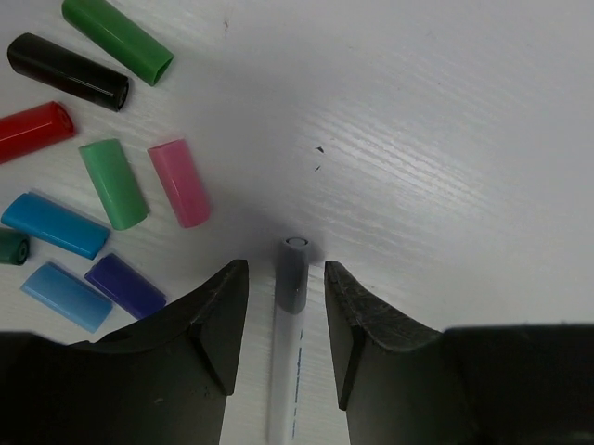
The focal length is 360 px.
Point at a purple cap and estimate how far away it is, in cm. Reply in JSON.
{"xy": [109, 275], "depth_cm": 13.6}
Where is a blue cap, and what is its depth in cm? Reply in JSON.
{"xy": [52, 286], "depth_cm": 13.1}
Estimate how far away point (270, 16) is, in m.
0.120
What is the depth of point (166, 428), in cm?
6.6
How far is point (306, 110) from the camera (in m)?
0.133
